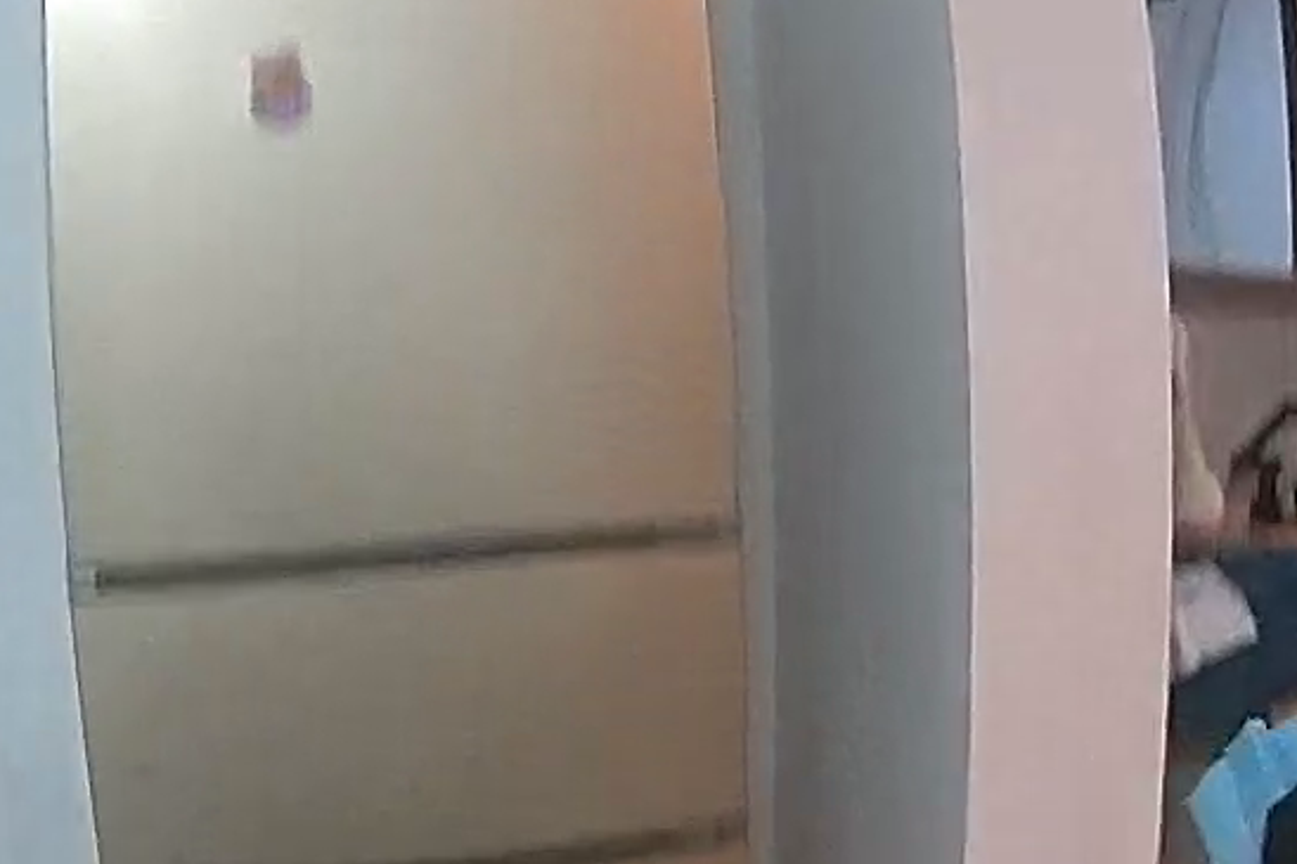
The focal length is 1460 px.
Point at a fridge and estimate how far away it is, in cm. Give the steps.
Position in the image: (377, 34)
Endpoints: (54, 294), (726, 259)
Size in the image = √((726 − 54)² + (294 − 259)²) = 673 px
Actual size ≈ 51.1 cm
Depth = focal length × actual size / size in the image = 1460 × 51.1 / 673 = 110.9 cm
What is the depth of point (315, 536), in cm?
106.3
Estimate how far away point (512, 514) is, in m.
1.094
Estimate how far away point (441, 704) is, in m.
1.101
